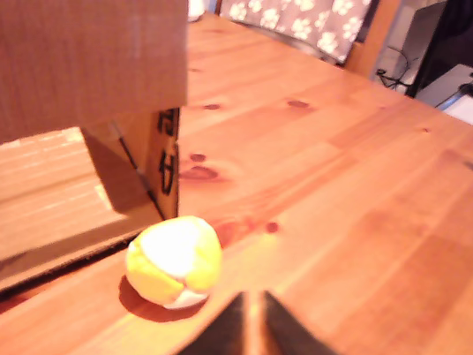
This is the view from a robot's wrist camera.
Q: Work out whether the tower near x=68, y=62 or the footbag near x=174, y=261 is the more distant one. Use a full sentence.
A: Checking the tower near x=68, y=62 against the footbag near x=174, y=261, the farther from the camera turns out to be the footbag.
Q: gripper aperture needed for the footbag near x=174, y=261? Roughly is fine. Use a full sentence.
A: To fit around the footbag near x=174, y=261, the fingers should spread 6 centimetres.
